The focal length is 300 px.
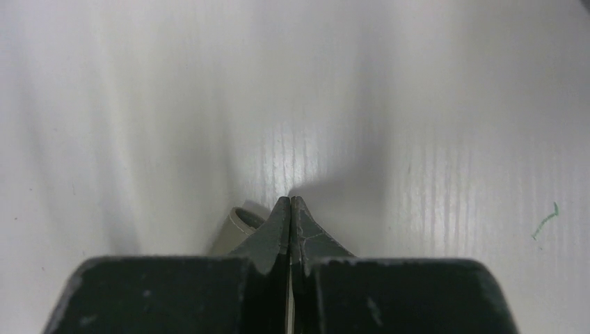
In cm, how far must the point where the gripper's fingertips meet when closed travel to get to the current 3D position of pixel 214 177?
4.5

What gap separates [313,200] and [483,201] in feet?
0.248

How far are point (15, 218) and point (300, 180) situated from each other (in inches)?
8.31

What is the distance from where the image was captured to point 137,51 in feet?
0.541

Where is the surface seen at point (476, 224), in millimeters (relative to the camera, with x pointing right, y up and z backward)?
(81, -25, -132)

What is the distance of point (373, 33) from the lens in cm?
13.2

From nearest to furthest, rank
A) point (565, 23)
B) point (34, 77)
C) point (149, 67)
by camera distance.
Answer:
point (565, 23)
point (149, 67)
point (34, 77)

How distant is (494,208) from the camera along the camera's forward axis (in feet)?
0.424

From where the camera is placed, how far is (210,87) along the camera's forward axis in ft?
0.513

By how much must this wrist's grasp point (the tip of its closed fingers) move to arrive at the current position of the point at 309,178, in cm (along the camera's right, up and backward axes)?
(0.9, 1.2, 0.0)

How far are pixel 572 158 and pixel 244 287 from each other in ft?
0.477

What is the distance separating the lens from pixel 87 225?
0.638 feet

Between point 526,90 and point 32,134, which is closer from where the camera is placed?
point 526,90

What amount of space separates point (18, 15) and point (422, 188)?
25.3cm

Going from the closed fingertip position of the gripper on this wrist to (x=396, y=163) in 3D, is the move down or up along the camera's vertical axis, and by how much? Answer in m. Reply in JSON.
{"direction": "up", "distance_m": 0.019}

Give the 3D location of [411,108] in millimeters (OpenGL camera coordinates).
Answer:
(52, 26, -132)

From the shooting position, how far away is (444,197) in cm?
13.4

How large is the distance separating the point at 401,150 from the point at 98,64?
17.4cm

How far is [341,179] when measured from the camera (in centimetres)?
14.5

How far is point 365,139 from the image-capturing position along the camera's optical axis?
0.140m

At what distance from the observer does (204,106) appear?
159 millimetres

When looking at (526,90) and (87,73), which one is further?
(87,73)

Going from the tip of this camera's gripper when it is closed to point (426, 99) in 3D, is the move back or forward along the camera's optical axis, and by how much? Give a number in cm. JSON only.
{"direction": "back", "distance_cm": 1.9}

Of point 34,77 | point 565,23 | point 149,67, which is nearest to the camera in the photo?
point 565,23

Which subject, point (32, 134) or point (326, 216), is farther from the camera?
point (32, 134)

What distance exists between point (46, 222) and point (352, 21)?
0.232m

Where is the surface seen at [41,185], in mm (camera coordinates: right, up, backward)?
(-169, -12, -200)
